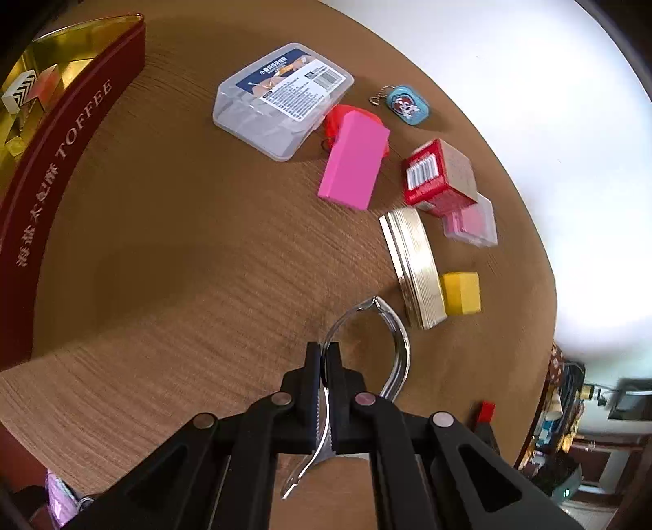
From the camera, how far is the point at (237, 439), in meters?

I'd estimate 0.053 m.

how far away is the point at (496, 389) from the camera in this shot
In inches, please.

About 9.0 in.

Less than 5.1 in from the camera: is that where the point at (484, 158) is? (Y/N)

N.

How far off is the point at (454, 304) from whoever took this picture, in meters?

I'd say 0.172 m.

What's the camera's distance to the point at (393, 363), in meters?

Looks like 0.169 m.

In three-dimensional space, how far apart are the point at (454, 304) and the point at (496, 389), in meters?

The distance is about 0.172 m.

